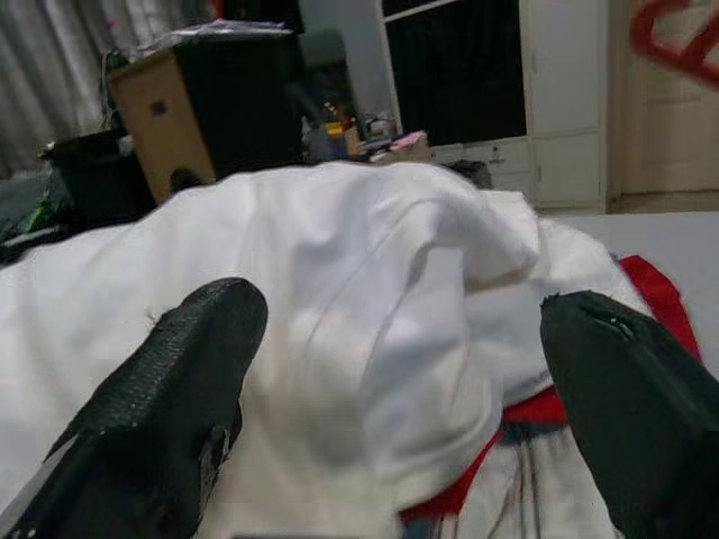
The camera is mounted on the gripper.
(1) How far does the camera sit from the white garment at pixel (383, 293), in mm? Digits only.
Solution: 157
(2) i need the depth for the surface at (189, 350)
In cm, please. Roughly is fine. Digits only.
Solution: 7
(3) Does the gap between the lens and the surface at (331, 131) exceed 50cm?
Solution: yep
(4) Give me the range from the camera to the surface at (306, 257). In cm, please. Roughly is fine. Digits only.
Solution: 16
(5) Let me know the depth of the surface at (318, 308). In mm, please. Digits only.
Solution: 148
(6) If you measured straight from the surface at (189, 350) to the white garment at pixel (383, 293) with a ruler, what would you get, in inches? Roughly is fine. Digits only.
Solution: 4
